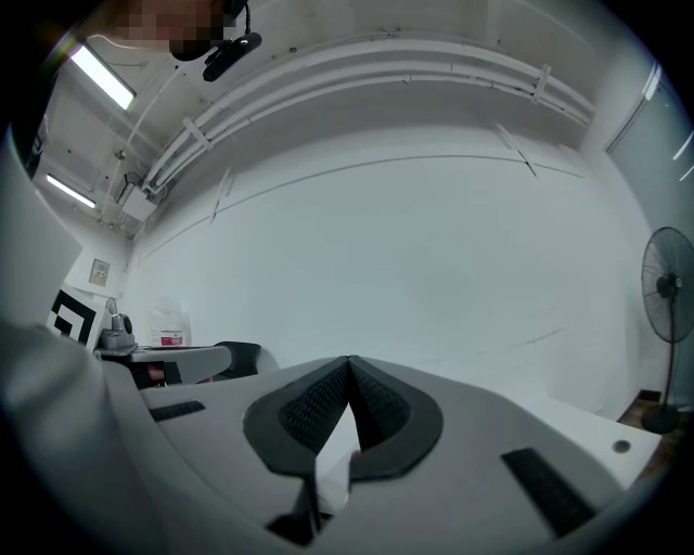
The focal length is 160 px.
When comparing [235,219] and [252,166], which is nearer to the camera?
[235,219]

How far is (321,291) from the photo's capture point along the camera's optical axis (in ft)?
2.487

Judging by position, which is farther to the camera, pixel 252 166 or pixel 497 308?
pixel 252 166

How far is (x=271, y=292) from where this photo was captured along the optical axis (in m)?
0.818

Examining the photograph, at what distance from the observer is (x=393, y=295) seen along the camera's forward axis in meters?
0.681

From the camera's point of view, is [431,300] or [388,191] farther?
[388,191]

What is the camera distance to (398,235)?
2.448ft

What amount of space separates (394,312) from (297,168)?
1165 mm

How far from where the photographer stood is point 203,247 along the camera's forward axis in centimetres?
107.3

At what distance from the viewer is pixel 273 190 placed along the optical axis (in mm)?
1036

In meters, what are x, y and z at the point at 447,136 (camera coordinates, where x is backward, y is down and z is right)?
(-0.861, -1.018, 0.718)

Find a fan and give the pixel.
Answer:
(664, 283)

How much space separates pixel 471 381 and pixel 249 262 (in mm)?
1279

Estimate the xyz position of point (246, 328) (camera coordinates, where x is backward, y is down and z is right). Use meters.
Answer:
(-0.796, 0.294, -0.562)

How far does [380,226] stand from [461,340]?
25.01 inches

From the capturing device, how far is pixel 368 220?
0.802 meters

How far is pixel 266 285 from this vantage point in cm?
83.6

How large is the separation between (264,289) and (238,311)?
8.89 inches
